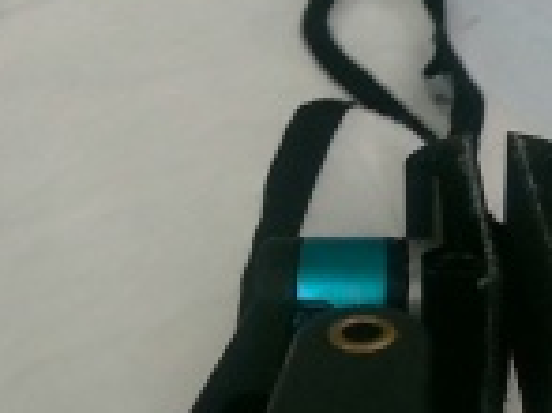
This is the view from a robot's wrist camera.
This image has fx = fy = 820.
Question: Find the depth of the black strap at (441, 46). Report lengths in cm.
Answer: 26.4 centimetres from the camera.

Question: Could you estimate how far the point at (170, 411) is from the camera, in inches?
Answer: Estimated at 7.4 inches.

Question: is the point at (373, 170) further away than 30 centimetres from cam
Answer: No.

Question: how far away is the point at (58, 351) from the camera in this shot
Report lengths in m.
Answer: Close to 0.206 metres.

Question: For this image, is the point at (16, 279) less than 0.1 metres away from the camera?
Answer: No.

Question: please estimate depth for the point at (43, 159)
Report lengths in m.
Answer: I'd estimate 0.260 metres.

